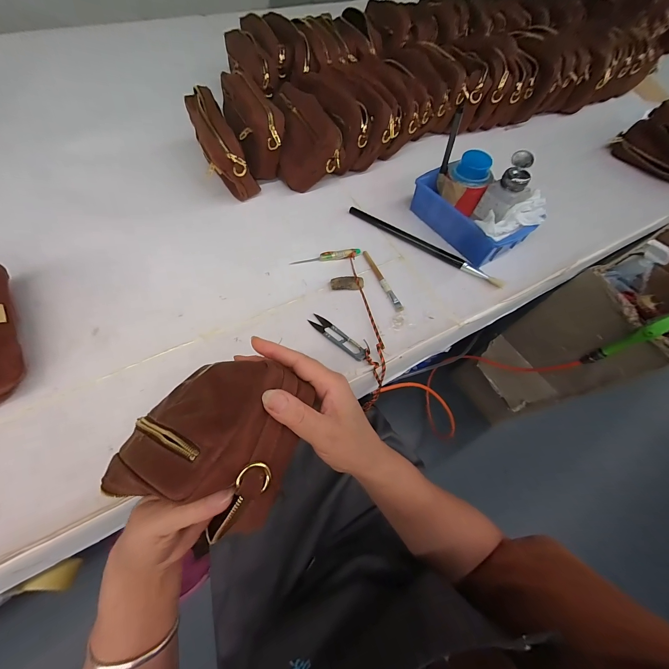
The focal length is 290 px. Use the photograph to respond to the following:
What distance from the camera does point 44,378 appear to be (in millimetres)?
368

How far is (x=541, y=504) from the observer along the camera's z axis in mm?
1097

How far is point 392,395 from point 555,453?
63.9 centimetres

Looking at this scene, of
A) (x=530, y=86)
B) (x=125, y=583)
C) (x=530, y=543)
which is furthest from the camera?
(x=530, y=86)

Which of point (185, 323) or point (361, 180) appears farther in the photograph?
point (361, 180)

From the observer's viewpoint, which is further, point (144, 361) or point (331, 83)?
point (331, 83)

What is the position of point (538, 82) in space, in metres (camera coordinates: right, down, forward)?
(0.481, -0.595, 0.684)

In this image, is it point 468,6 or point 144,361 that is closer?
point 144,361

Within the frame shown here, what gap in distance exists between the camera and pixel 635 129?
27.58 inches

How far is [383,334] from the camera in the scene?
1.418 feet

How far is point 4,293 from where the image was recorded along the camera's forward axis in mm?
372

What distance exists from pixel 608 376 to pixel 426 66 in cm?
82.4

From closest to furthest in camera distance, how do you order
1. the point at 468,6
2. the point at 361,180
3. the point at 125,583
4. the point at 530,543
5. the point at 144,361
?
the point at 125,583 → the point at 530,543 → the point at 144,361 → the point at 361,180 → the point at 468,6

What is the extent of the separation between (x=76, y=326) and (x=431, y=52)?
2.947 ft

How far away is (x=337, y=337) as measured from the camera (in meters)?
0.42

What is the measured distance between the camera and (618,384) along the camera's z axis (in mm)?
646

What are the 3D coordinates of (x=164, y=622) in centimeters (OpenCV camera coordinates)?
(-13.7, 23.3, 23.4)

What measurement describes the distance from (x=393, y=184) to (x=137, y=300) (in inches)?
19.68

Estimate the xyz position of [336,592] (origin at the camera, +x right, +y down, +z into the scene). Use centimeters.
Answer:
(0.2, 27.2, 30.5)

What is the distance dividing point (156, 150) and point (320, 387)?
24.16 inches

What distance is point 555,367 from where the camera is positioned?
76.2 centimetres

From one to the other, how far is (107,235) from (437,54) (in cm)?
78.3

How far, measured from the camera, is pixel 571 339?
702 mm
